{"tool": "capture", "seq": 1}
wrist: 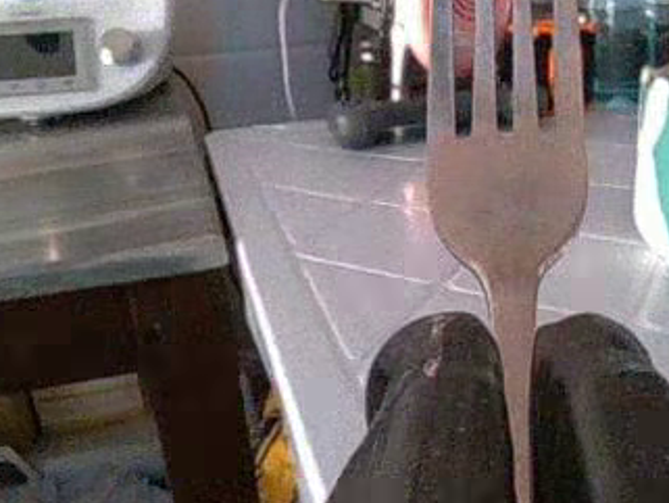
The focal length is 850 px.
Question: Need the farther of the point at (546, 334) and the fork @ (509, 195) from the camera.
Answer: the fork @ (509, 195)

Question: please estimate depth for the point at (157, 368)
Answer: 58.0 centimeters

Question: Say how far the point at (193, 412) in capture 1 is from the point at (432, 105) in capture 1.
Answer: 50.9 centimeters

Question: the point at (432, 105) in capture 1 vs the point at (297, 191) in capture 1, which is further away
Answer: the point at (297, 191) in capture 1

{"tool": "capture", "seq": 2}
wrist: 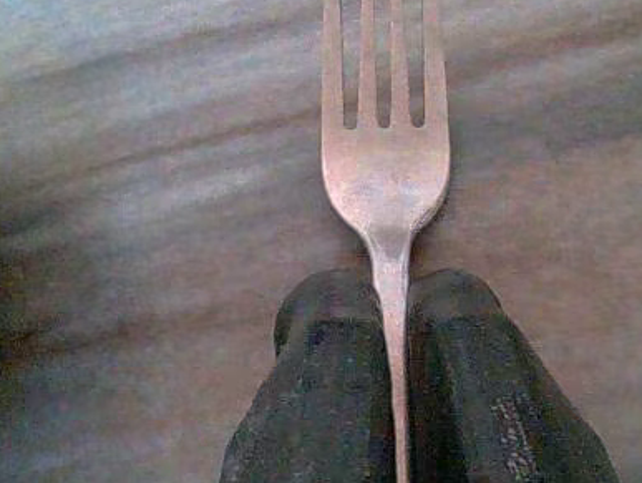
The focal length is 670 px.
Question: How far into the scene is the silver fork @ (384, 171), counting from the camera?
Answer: 12.0 centimeters

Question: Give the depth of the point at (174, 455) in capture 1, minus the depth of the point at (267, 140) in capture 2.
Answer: 49.0 centimeters

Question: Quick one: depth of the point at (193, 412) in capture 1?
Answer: 60.3 centimeters

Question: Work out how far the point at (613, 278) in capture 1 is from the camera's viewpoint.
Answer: 43.9 centimeters

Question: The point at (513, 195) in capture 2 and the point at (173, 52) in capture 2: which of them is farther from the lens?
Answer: the point at (173, 52) in capture 2

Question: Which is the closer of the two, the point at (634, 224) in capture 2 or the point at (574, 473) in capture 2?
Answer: the point at (574, 473) in capture 2

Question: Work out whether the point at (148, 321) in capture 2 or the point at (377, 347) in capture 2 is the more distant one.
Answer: the point at (148, 321) in capture 2

